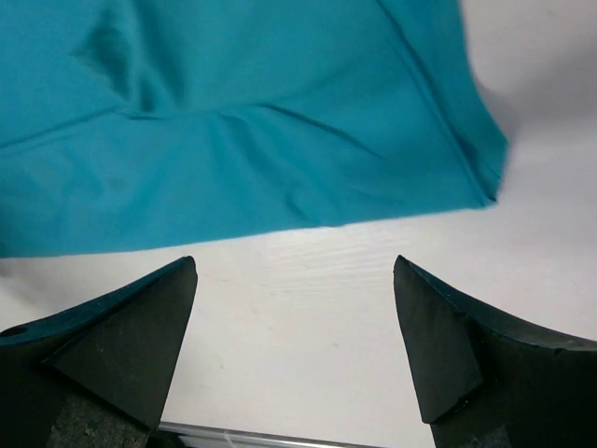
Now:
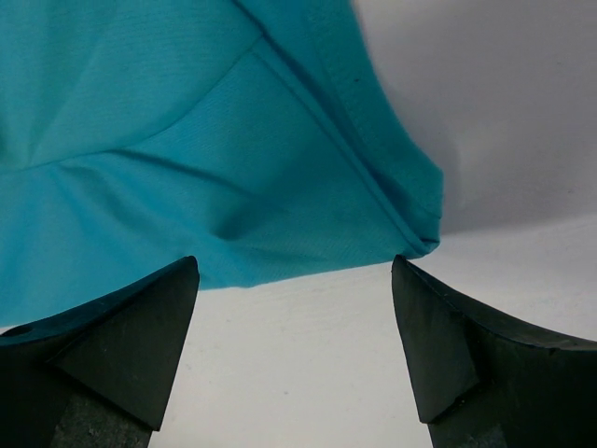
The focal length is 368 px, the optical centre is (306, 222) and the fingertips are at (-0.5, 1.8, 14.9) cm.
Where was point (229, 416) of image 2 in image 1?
[275, 367]
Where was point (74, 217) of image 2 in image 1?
[211, 157]
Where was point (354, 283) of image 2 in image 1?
[423, 232]
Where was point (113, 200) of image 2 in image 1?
[250, 145]
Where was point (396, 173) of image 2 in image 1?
[475, 140]
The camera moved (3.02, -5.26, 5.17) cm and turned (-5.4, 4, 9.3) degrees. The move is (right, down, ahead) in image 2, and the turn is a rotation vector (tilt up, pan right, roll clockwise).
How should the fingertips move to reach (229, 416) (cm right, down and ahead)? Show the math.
Same point in image 1: (275, 367)
Lens distortion: small
With the camera's turn undone = (275, 367) rotated by (5.4, -4, -9.3) degrees = (271, 334)
Parallax in y = 334 − 416 = -82 px
Pixels from centre = 334 − 222 = 112 px
Depth = (focal length × move down − pixels from centre × move ahead) ÷ parallax = (368 × (-5.26) − 112 × 5.17) ÷ (-82) = (-1935.68 − 579.04) ÷ (-82) = -2514.72 ÷ (-82) = 30.7 cm
Right of the camera ≈ -6.5 cm
Down from the camera ≈ 16.4 cm
From the fingertips = (right, down, depth) − fingertips = (-6.5, 16.4, 30.7) − (-0.5, 1.8, 14.9) = (-6.0, 14.6, 15.8) cm
Between the fingers? no
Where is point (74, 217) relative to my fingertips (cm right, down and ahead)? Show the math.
Same point in image 1: (211, 157)
Lens distortion: small
With the camera's turn undone = (211, 157) rotated by (5.4, -4, -9.3) degrees = (168, 138)
Parallax in x = 168 − 74 = 94 px
Pixels from centre = 168 − 306 = -138 px
Depth = (focal length × move right − pixels from centre × move ahead) ÷ parallax = (368 × 3.02 − (-138) × 5.17) ÷ 94 = (1111.36 − (-713.46)) ÷ 94 = 1824.82 ÷ 94 = 19.4 cm
Right of the camera ≈ -12.4 cm
Down from the camera ≈ -0.2 cm
From the fingertips = (right, down, depth) − fingertips = (-12.4, -0.2, 19.4) − (-0.5, 1.8, 14.9) = (-11.9, -2.0, 4.5) cm
Between the fingers? no
